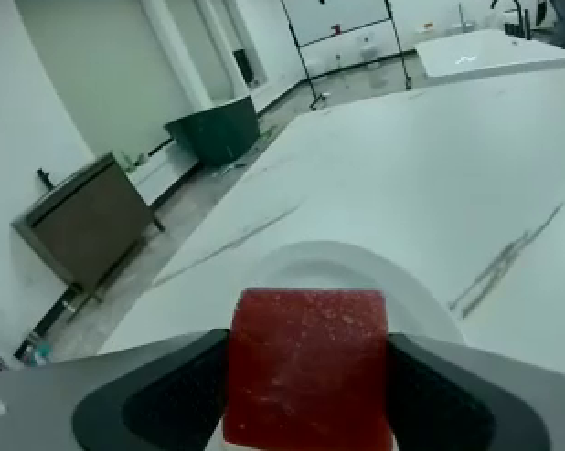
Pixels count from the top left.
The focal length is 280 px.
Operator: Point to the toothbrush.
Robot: not found
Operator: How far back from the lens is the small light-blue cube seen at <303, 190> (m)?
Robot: not in frame
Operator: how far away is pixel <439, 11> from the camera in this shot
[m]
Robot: about 3.60 m
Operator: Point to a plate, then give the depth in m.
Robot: <326, 271>, 0.19 m
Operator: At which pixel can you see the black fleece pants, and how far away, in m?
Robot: not found
